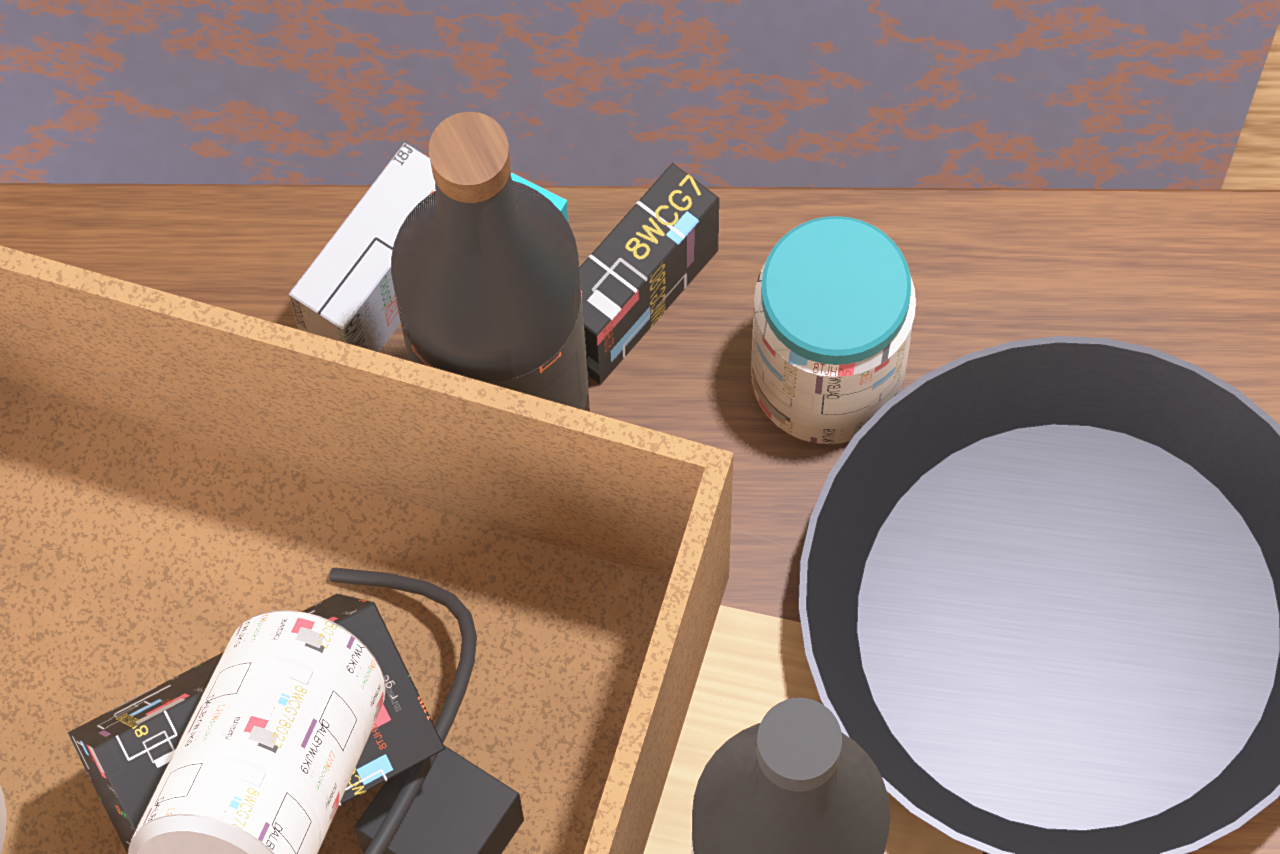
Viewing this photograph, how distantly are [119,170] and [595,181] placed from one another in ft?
1.034

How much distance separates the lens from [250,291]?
1.684 m

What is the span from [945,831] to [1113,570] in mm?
156

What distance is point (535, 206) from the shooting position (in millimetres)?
1461

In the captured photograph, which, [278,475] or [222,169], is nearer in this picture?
[278,475]

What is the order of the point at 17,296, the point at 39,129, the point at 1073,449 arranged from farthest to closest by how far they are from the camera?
the point at 39,129
the point at 1073,449
the point at 17,296

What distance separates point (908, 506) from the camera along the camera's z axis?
164.1 centimetres

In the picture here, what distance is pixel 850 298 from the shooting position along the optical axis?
61.30 inches

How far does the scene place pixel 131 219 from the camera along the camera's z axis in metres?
1.696

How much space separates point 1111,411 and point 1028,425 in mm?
38

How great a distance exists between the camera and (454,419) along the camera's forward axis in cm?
151.3

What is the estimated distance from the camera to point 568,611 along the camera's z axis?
1628 mm

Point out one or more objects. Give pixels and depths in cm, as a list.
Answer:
- bottle [791, 789]: 131.0 cm
- box [645, 266]: 161.6 cm

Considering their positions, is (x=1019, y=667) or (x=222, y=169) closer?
(x=1019, y=667)

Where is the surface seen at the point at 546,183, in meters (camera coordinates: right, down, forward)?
(-0.062, -0.162, 2.449)

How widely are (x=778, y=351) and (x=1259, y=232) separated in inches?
10.23

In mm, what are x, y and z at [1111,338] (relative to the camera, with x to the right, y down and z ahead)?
(214, -40, 1671)

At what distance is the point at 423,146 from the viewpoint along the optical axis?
239.3 centimetres
